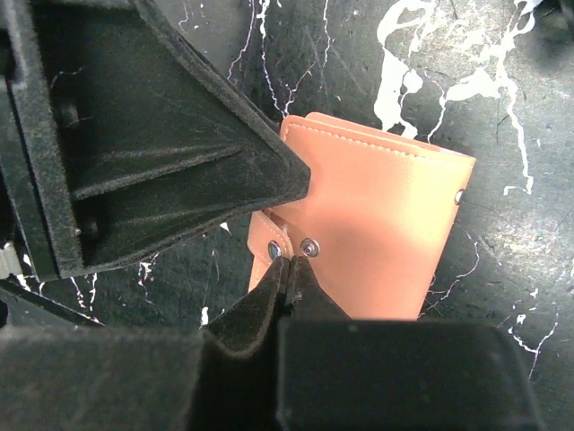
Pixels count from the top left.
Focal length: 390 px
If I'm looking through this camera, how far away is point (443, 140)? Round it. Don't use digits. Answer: Sixteen centimetres.
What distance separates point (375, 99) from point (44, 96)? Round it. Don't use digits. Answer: Twelve centimetres.
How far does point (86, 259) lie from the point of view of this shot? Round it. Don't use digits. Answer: Ten centimetres.
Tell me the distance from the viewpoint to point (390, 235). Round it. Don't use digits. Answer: Fifteen centimetres.
